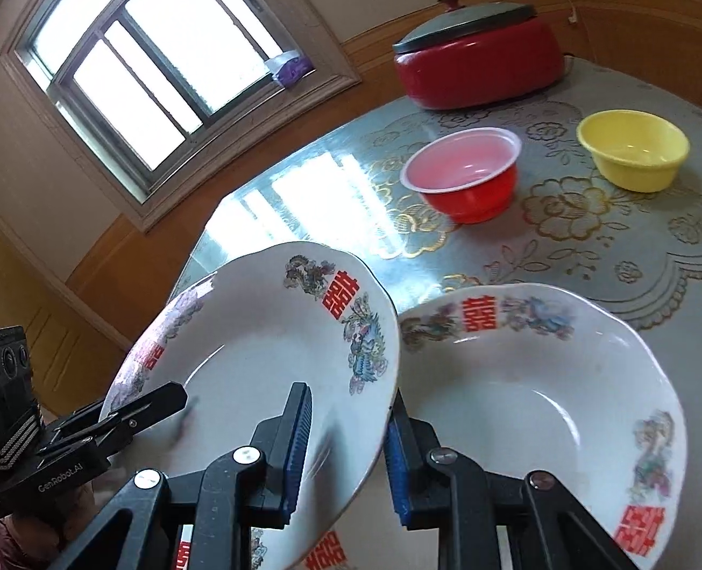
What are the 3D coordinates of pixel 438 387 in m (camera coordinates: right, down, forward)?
(0.052, 0.061, 0.185)

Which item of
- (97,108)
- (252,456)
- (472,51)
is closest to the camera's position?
(252,456)

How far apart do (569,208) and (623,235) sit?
0.058 metres

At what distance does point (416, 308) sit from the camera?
0.659 feet

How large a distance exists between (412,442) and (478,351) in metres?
0.110

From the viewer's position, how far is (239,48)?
115.2 cm

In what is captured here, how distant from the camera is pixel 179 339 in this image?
0.204m

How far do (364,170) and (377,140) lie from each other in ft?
0.377

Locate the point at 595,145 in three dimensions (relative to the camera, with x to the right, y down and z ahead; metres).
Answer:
(0.239, -0.140, 0.236)

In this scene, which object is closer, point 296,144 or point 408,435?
point 408,435

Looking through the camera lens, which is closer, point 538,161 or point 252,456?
point 252,456

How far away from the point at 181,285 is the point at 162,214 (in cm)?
122.3

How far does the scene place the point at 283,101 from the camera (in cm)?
125.5

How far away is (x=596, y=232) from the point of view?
212mm

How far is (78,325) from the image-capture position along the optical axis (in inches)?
76.12

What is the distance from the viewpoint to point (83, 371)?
1835 mm

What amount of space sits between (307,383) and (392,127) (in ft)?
1.870

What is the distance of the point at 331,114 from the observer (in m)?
1.286

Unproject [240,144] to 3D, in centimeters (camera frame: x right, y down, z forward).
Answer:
(-49.3, -64.1, 134.6)

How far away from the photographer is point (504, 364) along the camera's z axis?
0.170m

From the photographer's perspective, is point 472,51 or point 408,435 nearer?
point 408,435

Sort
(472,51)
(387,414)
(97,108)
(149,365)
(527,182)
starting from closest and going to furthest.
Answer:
(387,414) < (149,365) < (527,182) < (472,51) < (97,108)

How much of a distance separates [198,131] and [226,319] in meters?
1.584
